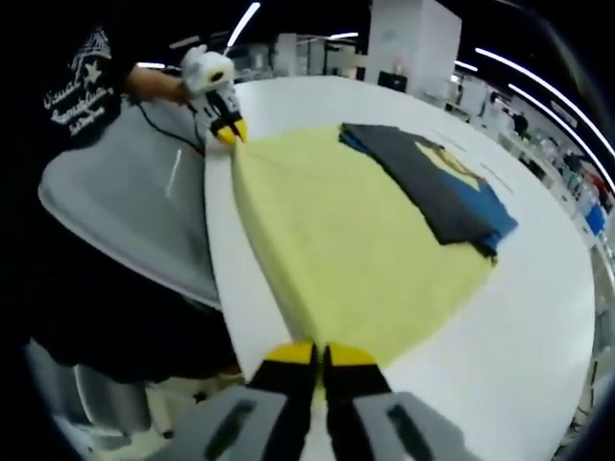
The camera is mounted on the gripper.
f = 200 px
range to the dark garment @ <433, 178>: 252 mm
range to the spot at pixel <480, 263>: 165 mm
range to the yellow cloth @ <356, 250>: 172 mm
range to the spot at pixel <302, 232>: 181 mm
range to the spot at pixel <152, 279>: 105 mm
range to the spot at pixel <244, 155>: 257 mm
